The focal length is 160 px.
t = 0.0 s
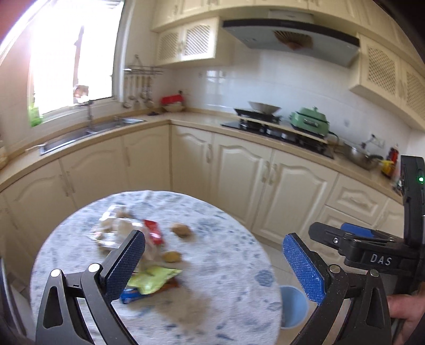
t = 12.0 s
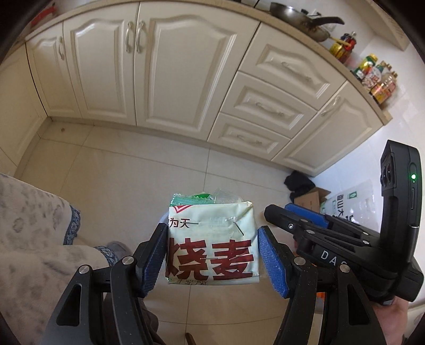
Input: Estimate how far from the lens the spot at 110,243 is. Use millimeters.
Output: 629
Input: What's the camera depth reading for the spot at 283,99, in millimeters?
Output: 597
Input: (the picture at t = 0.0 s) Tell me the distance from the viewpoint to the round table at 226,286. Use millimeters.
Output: 289
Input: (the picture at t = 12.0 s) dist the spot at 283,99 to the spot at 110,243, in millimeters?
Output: 979
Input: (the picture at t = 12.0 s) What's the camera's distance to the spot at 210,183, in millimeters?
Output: 909
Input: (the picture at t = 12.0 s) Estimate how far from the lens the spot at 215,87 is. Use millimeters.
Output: 598
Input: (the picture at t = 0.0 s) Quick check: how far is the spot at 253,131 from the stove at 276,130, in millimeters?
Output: 170
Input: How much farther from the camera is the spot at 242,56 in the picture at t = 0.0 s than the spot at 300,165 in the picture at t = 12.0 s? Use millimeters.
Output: 241
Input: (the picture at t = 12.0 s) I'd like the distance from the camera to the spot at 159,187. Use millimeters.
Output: 818
